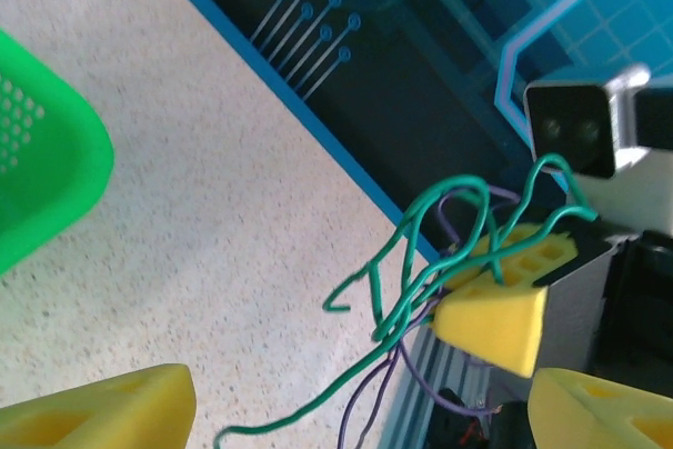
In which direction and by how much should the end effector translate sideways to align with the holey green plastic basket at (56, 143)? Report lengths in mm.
Left 193 millimeters.
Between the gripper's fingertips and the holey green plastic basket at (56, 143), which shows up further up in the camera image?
The holey green plastic basket at (56, 143).
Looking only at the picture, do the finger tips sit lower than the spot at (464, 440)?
No.
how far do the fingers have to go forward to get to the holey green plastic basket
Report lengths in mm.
193 millimeters.
